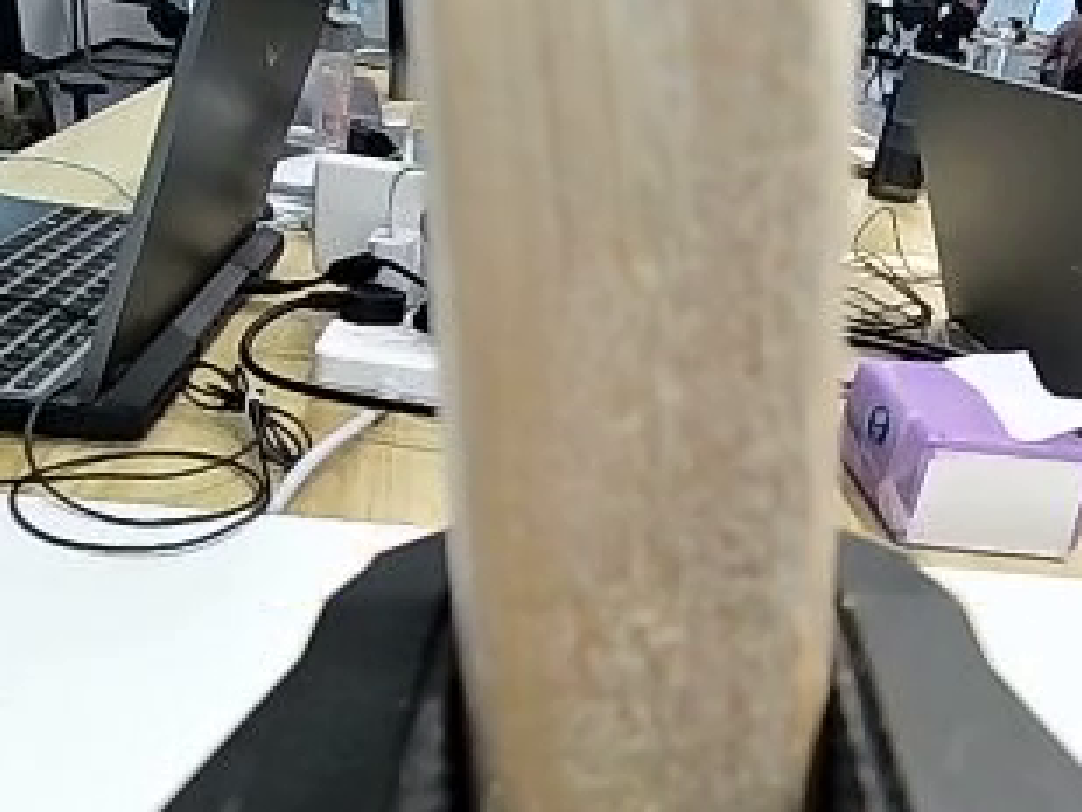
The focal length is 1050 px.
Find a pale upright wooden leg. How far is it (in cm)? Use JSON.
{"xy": [597, 176], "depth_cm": 6.0}
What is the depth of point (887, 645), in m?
0.07
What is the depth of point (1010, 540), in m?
0.57
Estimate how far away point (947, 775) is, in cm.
6.2
